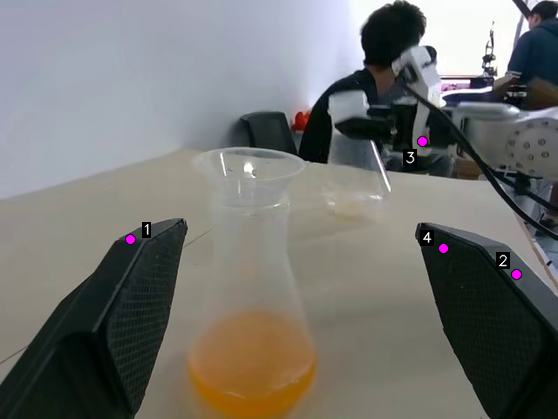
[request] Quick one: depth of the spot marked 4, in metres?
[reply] The spot marked 4 sits about 0.088 metres away.
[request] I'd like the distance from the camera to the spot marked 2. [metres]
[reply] 0.066 metres, roughly.
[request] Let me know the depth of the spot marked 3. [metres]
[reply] That's 0.343 metres.
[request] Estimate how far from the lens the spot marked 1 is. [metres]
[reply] Roughly 0.076 metres.
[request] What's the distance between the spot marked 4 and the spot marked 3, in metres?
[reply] About 0.285 metres apart.
